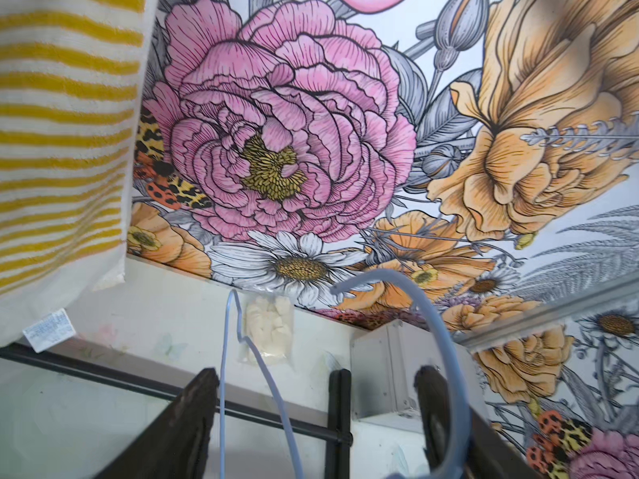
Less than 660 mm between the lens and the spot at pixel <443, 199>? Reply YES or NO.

YES.

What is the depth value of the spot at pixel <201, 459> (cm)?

Maybe 8.6 cm.

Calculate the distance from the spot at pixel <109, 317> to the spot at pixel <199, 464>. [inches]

Just about 18.0 in.

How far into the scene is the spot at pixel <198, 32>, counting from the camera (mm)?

Looks like 254 mm.

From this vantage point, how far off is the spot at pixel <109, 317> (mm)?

About 430 mm from the camera.

